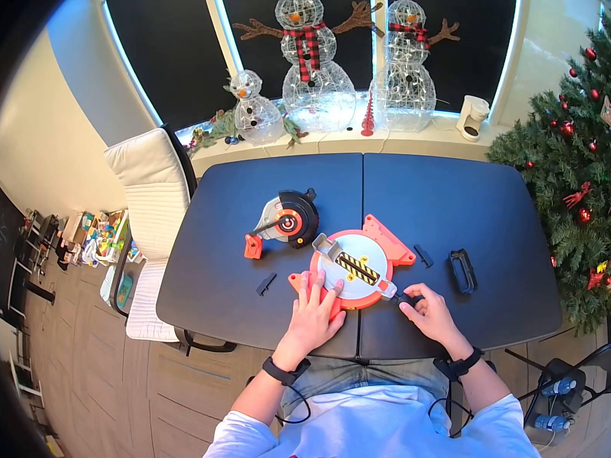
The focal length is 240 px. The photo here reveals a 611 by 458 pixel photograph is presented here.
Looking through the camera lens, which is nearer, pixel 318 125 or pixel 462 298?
pixel 462 298

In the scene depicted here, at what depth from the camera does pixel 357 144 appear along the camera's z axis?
4.260 feet

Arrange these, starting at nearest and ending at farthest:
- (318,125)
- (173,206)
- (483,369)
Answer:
1. (483,369)
2. (173,206)
3. (318,125)

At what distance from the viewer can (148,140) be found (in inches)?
27.65

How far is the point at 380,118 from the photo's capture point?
1.19 meters

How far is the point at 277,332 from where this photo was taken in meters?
0.50

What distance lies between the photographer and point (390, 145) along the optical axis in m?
1.26

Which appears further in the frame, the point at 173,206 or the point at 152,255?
the point at 152,255

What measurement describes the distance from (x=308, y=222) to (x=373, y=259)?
0.17 meters

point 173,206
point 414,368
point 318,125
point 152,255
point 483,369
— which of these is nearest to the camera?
point 483,369

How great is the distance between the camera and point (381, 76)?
1.04 metres

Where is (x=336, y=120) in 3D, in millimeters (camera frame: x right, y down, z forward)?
(166, -630, 1252)

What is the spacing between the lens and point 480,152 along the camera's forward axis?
0.95m

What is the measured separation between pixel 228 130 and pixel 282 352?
55.51 inches

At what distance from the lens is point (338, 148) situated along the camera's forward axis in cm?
132.7

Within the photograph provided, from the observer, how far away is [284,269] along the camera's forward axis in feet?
1.85

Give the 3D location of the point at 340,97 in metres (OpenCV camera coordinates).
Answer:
(0.167, -0.715, 1.120)

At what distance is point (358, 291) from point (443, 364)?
0.806 feet

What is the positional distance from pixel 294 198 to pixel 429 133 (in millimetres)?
1110

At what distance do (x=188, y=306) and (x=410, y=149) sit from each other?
134.4cm

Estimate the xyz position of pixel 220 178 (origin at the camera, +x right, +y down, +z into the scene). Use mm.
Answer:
(-308, -180, 791)

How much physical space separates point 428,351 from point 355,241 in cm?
29.5

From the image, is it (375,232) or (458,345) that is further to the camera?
(375,232)
